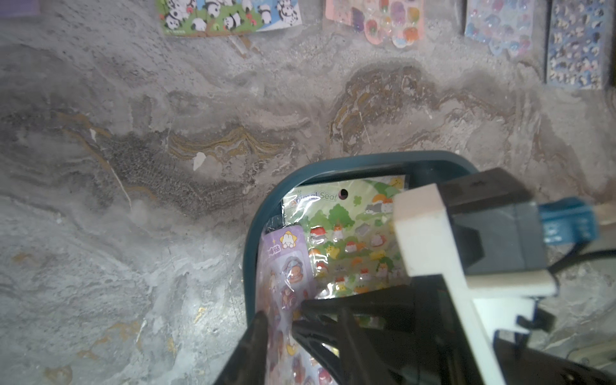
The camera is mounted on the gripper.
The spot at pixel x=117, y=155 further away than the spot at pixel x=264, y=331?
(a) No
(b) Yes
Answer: b
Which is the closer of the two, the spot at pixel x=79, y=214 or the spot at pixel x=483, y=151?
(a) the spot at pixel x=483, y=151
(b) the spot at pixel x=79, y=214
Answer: b
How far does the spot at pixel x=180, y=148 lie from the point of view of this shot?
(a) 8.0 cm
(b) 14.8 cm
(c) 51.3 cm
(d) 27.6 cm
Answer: b
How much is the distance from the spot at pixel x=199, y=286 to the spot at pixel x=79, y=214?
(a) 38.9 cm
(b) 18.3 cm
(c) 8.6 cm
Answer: c
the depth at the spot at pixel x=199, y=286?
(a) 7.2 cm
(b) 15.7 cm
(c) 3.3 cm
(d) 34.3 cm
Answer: b
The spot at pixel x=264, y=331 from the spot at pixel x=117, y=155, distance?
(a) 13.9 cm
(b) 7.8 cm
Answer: a
